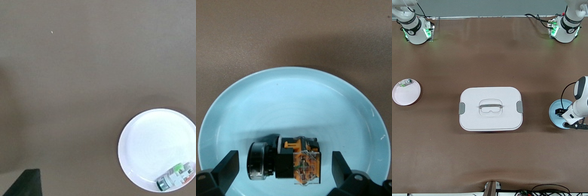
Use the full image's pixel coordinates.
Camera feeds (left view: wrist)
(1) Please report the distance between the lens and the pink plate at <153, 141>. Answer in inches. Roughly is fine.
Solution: 25 inches
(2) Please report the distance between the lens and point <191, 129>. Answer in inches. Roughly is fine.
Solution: 24 inches
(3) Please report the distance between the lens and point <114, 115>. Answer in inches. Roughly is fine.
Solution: 26 inches
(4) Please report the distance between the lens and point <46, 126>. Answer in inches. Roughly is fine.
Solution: 27 inches
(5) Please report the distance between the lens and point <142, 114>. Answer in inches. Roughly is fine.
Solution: 25 inches
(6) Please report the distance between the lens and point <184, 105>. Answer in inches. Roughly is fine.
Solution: 24 inches
